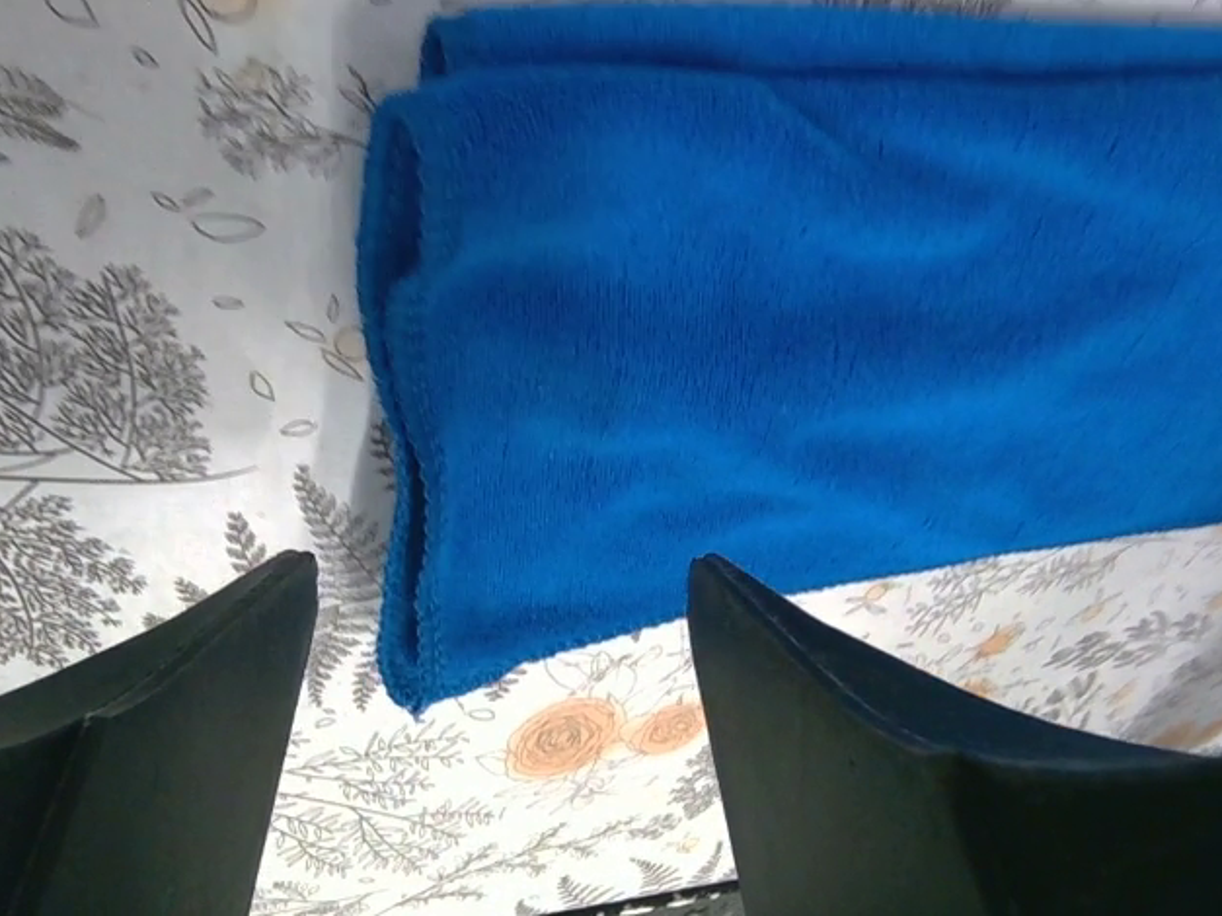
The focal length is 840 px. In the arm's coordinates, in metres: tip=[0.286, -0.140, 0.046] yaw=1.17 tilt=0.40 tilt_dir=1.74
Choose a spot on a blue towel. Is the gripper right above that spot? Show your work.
Blue towel: at (846, 283)
Where the gripper would land: (454, 471)
Gap right in the image ≈ 0.090 m
Gap up in the image ≈ 0.026 m
Image right, in the arm's axes = (cos(yaw), sin(yaw)) = (cos(1.17), sin(1.17)) = (0.390, 0.921)
Image up, in the arm's axes = (-sin(yaw), cos(yaw)) = (-0.921, 0.390)
Move = gap right * image right + gap up * image up = 0.090 * (0.390, 0.921) + 0.026 * (-0.921, 0.390) = (0.011, 0.093) m
New position = tip + move = (0.286, -0.140) + (0.011, 0.093) = (0.297, -0.047) m
Length of the move = sqrt(0.011^2 + 0.093^2) = 0.094 m
Lined up (within 0.02 m)? 0.094 >= 0.02, so no
